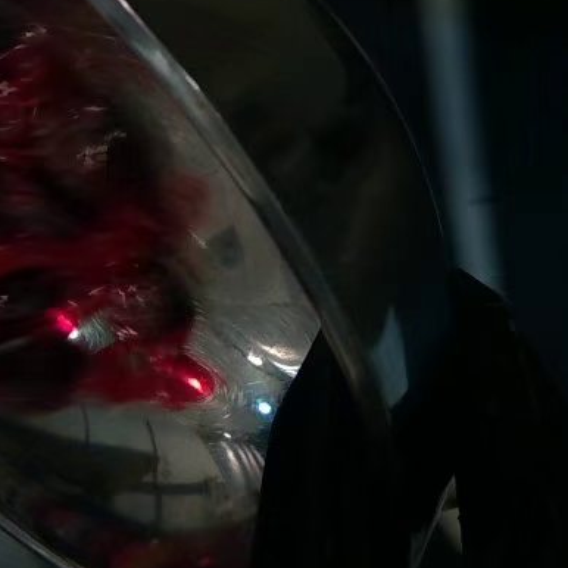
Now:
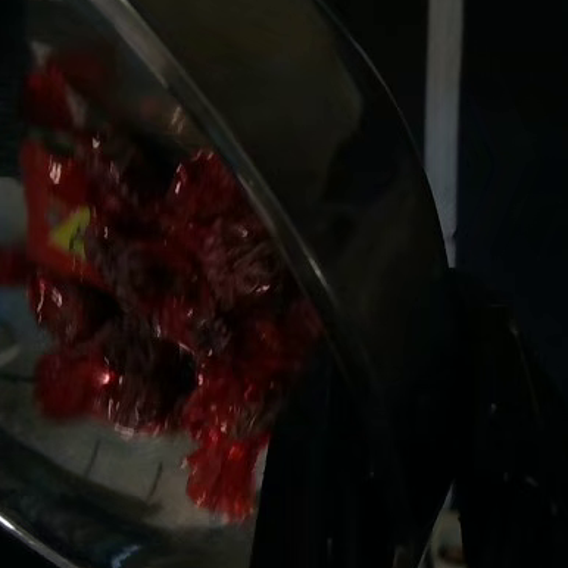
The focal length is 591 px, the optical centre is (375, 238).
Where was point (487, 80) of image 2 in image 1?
[511, 73]
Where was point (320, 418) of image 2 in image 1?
on the gripper
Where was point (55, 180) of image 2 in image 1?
hidden
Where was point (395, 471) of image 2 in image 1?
on the gripper
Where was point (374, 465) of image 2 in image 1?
on the gripper
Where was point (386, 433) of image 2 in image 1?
on the gripper
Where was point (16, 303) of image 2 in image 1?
hidden
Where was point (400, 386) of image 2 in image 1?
on the gripper
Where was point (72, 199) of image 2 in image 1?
hidden
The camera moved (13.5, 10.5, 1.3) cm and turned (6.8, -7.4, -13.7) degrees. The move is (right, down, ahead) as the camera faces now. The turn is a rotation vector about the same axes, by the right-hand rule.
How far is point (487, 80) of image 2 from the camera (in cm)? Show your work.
Match in image 1: (511, 73)
Lens distortion: small
Without the rotation = (511, 73) rotated by (-6.8, 7.4, 13.7) degrees = (618, 187)
Shift in x = 618 - 487 = 131 px
Pixels from centre = 618 - 375 = 243 px
Depth = (focal length × move right - pixels from centre × move ahead) / shift = (591 × 13.5 - 243 × 1.3) / 131 = (7978.5 - 315.9) / 131 = 7662.6 / 131 = 58.5 cm
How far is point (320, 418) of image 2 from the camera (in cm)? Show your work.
Match in image 1: it moves with the camera, so can't triangulate
Estimated depth ≈ 6.7 cm
